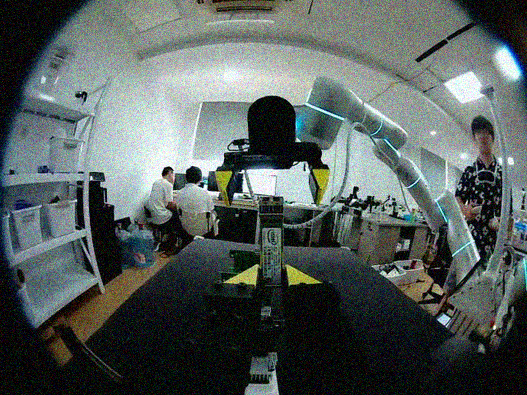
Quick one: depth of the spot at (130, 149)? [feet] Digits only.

5.6

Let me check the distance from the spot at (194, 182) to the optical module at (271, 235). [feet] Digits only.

7.1

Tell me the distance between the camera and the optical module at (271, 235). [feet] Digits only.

0.4

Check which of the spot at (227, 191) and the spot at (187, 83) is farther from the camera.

spot at (187, 83)

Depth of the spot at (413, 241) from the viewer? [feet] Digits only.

5.7

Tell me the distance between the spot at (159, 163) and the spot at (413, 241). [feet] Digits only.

13.4

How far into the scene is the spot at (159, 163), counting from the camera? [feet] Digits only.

8.1

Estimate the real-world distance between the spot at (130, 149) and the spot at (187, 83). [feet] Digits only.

4.7

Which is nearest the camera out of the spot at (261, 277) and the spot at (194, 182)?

spot at (261, 277)

